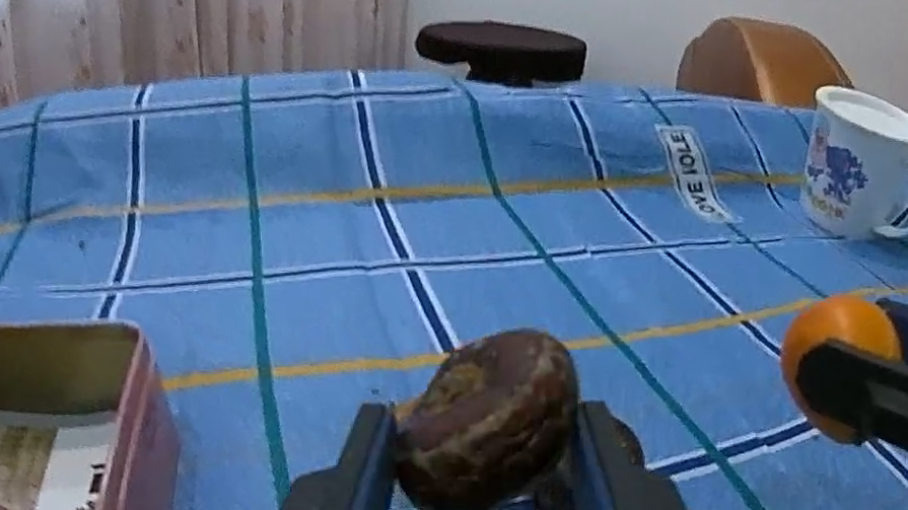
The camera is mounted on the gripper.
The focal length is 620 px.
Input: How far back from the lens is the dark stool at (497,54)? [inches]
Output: About 77.5 in
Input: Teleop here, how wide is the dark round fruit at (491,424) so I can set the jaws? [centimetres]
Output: About 2.8 cm
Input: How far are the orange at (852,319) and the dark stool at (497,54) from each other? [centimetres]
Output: About 196.4 cm
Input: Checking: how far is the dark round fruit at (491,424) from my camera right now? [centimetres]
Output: About 10.3 cm
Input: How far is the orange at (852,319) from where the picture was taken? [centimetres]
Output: About 14.0 cm
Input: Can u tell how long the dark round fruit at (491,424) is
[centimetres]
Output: About 4.0 cm
